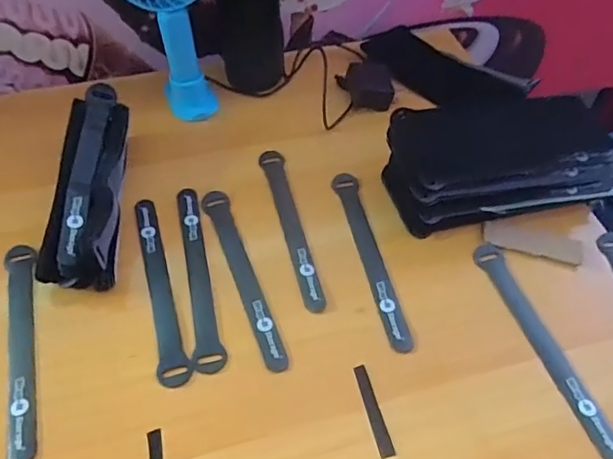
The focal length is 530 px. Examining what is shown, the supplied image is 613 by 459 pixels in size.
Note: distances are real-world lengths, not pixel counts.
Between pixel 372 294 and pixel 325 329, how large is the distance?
56 mm

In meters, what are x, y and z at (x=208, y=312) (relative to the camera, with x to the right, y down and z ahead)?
(-0.086, 0.072, 0.461)

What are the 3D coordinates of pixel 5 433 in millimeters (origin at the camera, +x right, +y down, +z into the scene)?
(-222, 151, 391)

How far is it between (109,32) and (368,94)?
1.187 ft

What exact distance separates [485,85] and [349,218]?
330mm

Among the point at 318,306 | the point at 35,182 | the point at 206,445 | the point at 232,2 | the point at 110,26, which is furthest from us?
the point at 110,26

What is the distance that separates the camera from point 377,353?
436 mm

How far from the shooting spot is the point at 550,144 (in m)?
0.66

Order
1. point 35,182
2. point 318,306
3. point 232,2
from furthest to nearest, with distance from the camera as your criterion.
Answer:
point 232,2 > point 35,182 > point 318,306

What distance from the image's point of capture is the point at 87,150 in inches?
20.66

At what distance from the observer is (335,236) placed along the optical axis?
516mm

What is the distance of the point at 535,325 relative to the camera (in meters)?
0.45

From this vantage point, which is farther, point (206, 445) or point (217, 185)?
point (217, 185)

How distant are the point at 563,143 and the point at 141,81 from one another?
563mm

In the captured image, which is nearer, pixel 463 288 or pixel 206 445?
pixel 206 445

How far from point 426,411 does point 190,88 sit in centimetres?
45.0

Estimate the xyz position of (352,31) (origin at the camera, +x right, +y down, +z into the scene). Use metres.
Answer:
(0.071, -0.304, 0.815)

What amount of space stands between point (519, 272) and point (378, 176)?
0.558 feet

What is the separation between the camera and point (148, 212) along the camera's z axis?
0.54 m

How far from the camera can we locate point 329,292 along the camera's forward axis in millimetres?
474

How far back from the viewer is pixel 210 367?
1.401 feet

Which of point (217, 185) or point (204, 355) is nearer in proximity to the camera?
point (204, 355)

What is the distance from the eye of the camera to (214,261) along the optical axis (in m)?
0.50
